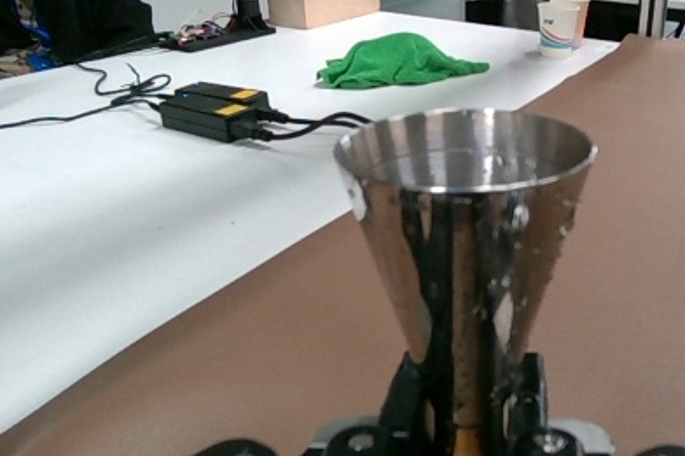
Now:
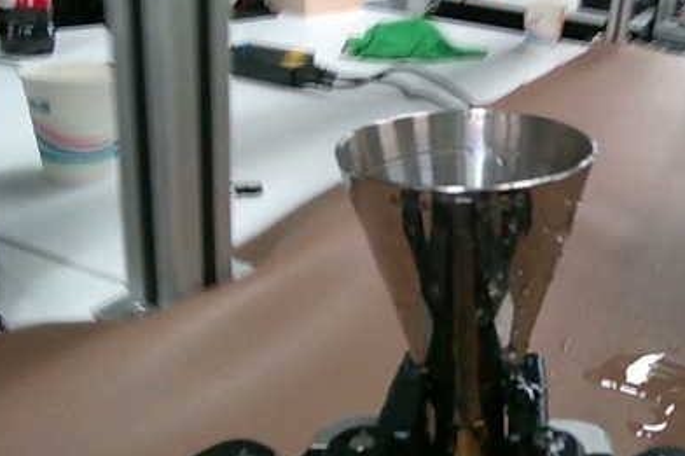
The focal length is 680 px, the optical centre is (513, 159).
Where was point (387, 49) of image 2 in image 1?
[366, 73]
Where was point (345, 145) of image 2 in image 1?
moved
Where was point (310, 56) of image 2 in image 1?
[261, 95]
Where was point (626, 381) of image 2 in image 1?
out of view
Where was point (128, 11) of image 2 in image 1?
out of view
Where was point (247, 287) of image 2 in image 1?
out of view
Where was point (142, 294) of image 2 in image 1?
out of view
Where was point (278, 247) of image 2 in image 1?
out of view
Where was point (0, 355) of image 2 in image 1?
out of view
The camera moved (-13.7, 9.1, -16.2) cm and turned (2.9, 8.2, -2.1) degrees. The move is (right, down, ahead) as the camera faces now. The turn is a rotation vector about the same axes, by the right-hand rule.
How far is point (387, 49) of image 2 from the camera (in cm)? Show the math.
Same point in image 1: (366, 73)
Lens distortion: small
Without the rotation = (366, 73) rotated by (-2.9, -8.2, 2.1) degrees = (264, 98)
Shift in x = 264 − 387 = -123 px
Pixels from centre = 264 − 513 = -249 px
Depth = (focal length × move right − pixels from centre × move ahead) / shift = (680 × (-13.7) − (-249) × (-16.2)) / (-123) = (-9316 − 4033.8) / (-123) = -13349.8 / (-123) = 108.5 cm
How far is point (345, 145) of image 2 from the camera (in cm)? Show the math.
Same point in image 1: it moved, so can't triangulate
Depth by eye ≈ 12.1 cm
